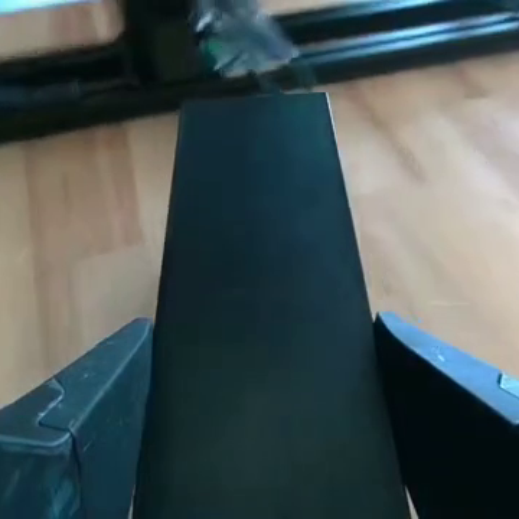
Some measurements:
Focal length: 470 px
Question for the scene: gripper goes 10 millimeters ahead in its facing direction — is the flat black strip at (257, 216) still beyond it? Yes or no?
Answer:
yes
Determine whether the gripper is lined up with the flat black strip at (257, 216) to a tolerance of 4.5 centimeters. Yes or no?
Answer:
yes
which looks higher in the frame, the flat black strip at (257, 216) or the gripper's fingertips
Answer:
the flat black strip at (257, 216)
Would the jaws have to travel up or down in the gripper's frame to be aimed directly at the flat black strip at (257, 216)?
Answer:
up
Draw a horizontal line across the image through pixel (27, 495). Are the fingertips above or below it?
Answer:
above
